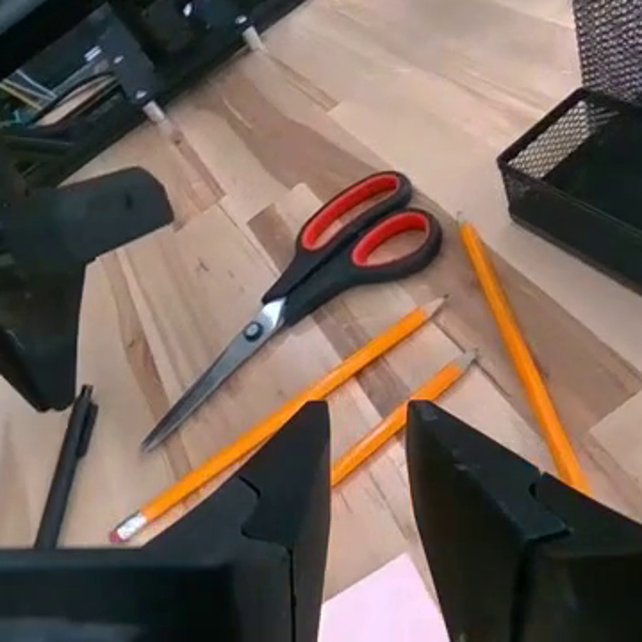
In the camera's image, would moving the orange strip seen at x=562, y=452 straight to the left head it toward the red-handled scissors seen at x=332, y=266? Format: JSON
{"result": "yes"}
If the orange strip seen at x=562, y=452 were moved slightly rightward in the frame, would it get farther from the red-handled scissors seen at x=332, y=266 in the image? Format: JSON
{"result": "yes"}
If the lens is focused on the orange strip seen at x=562, y=452, should I tell the photographer to turn the focus farther or nearer to sharpen the red-handled scissors seen at x=332, y=266? Format: JSON
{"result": "farther"}
Printing this photo line by line beginning at the top, would the orange strip seen at x=562, y=452 start printing later than the red-handled scissors seen at x=332, y=266? Format: JSON
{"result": "yes"}
